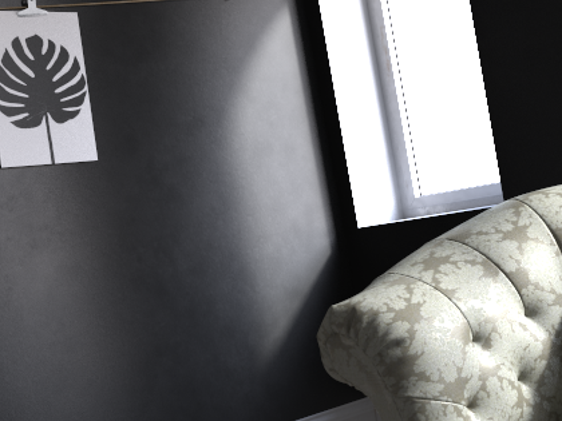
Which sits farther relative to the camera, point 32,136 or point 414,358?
point 32,136

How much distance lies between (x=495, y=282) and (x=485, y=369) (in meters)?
0.27

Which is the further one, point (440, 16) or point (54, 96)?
point (440, 16)

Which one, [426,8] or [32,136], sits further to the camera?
[426,8]

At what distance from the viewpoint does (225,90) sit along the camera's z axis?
4.98 meters

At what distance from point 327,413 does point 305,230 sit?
31.5 inches

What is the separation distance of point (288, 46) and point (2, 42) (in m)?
1.40

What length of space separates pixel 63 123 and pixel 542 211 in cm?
194

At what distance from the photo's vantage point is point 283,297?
16.6ft

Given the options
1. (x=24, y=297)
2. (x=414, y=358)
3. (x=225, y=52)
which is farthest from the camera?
(x=225, y=52)

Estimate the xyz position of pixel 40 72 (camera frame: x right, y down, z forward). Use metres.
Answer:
(-0.88, -0.51, 4.40)

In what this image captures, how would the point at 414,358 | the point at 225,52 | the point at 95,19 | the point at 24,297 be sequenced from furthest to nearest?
the point at 225,52 > the point at 95,19 > the point at 24,297 > the point at 414,358

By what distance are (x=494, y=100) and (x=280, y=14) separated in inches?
44.5

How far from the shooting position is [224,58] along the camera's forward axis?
5001 millimetres

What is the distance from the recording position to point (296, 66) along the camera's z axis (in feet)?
17.3

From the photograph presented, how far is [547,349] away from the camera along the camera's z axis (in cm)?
313

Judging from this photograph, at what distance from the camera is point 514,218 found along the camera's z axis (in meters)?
3.30

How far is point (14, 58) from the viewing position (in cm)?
434

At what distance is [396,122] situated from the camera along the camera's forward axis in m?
5.42

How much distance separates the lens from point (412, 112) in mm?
5393

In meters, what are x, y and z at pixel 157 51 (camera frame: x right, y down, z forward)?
(-0.49, -0.64, 4.78)

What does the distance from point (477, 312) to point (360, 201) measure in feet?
7.45

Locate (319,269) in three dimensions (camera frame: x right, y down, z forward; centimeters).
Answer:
(17, 26, 521)
